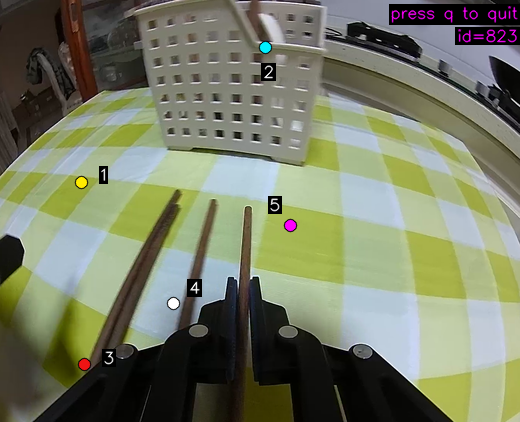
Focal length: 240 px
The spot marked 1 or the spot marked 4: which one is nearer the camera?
That's the spot marked 4.
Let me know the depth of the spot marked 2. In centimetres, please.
It's 14.0 cm away.
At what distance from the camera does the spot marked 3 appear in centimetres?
8.8 cm from the camera.
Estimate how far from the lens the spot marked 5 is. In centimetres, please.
Approximately 16.7 cm.
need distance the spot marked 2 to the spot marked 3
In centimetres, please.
approx 23.6 cm
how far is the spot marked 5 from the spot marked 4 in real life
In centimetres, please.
I get 9.4 cm.
